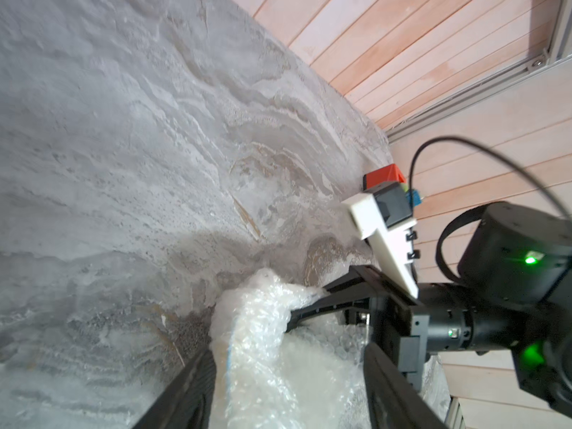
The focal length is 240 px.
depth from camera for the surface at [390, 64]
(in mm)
Depth: 496 millimeters.
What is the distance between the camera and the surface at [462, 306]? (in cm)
It's 19.2 centimeters away.
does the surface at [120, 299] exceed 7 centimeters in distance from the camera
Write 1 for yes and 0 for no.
1
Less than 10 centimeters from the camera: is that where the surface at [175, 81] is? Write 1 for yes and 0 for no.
0
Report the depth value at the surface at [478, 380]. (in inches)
Estimated at 22.3 inches.
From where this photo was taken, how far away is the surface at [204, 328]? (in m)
0.186 meters.
